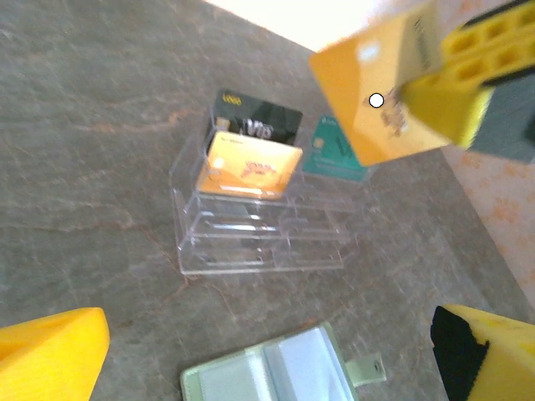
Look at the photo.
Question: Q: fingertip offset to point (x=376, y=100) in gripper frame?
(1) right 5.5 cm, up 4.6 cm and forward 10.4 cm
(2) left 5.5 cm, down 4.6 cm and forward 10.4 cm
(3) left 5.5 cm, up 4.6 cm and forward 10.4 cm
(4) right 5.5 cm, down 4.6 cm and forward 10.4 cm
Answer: (1)

